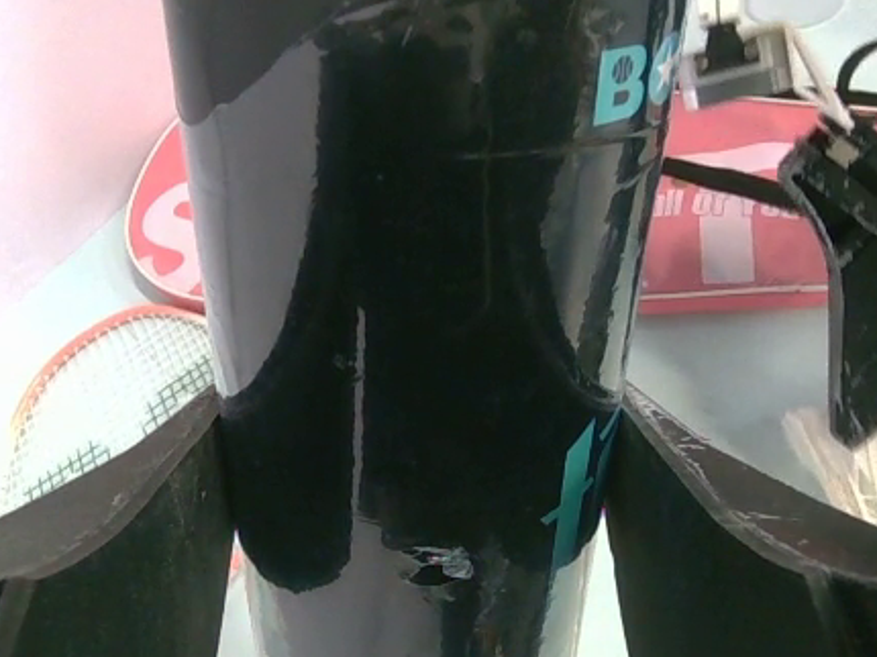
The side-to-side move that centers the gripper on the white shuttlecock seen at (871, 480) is twenty centimetres to the right.
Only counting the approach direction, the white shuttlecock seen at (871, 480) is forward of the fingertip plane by nine centimetres.
